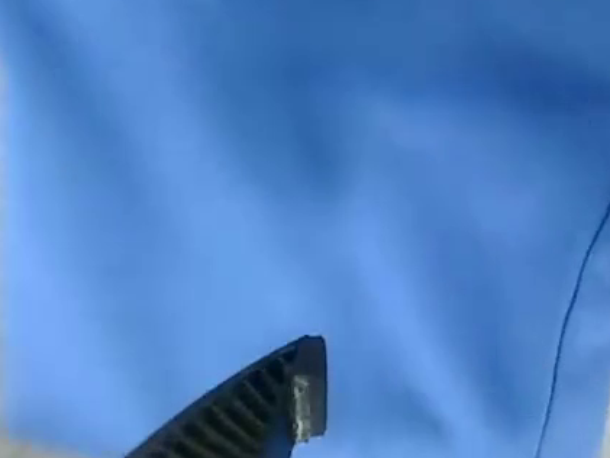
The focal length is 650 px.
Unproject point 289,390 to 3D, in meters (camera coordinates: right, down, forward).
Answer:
(-0.003, 0.029, 0.118)

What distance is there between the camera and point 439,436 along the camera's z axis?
0.593 ft

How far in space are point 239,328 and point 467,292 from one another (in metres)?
0.062

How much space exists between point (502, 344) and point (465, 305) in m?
0.015

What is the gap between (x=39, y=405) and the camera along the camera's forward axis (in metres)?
0.201

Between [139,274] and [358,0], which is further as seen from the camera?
[139,274]

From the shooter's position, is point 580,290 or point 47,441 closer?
point 580,290

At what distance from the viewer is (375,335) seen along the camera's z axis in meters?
0.174

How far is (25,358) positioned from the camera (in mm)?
196

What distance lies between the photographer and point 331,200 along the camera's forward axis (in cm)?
16.4

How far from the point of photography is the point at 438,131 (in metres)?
0.153

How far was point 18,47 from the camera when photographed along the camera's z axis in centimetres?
16.6

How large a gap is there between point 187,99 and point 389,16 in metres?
0.052

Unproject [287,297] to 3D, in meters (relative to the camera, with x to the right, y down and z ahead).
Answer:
(-0.005, 0.018, 0.175)

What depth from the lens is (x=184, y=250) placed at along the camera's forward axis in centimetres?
17.5

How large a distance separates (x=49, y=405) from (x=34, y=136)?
3.16 inches

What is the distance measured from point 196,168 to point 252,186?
0.048 feet

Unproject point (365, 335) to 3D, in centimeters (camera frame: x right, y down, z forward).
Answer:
(1.6, 2.9, 17.4)

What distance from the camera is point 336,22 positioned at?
0.150 m

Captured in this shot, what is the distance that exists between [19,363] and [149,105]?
0.088 meters
